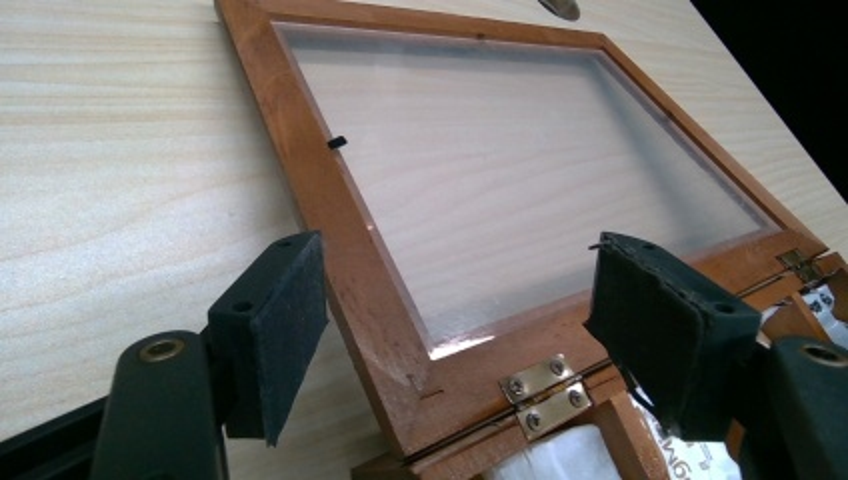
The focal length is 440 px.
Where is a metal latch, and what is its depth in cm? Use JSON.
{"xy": [547, 393], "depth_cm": 11.4}
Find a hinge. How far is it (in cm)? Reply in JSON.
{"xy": [793, 261], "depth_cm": 20.4}
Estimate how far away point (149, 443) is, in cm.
4.8
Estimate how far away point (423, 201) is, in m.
0.191
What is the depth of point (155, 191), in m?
0.145
